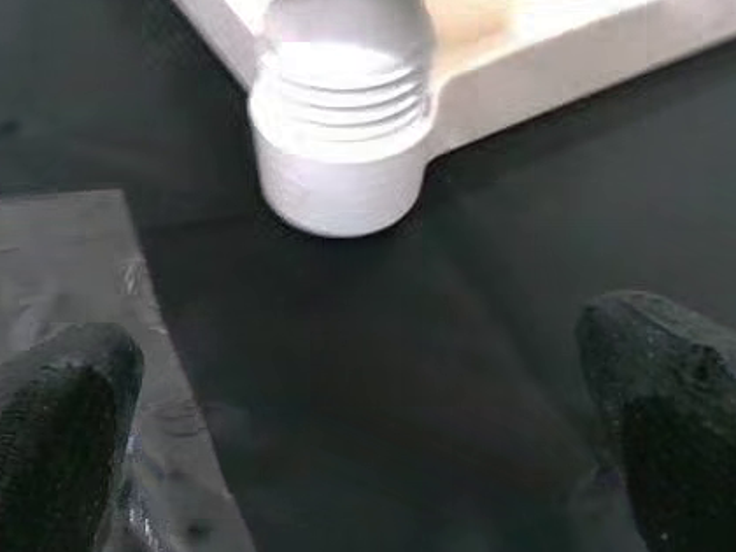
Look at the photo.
depth from camera for the spot at (x=498, y=188)
Answer in a sentence. Answer: I'd say 281 millimeters.
Length of the straight line joining the spot at (x=107, y=193) and the spot at (x=498, y=188)? Answer in a sentence. Answer: My estimate is 149 millimeters.
Does the spot at (x=107, y=193) lie farther from the camera than the spot at (x=566, y=421)? Yes or no? Answer: yes
Are the camera and the spot at (x=563, y=169) separated by more than 640 millimeters? Yes or no? Answer: no
Tell me the distance from the viewpoint to the spot at (x=589, y=281). Answer in a sentence. Answer: It's about 258 millimeters away.
Could you tell me how far apart the spot at (x=589, y=281) and the spot at (x=566, y=421) really are? Tell me briefly. Answer: approx 57 millimeters
Tell me how far into the scene the spot at (x=25, y=495) sits, measured from the camera. Tell me briefly. Answer: Close to 65 millimeters.
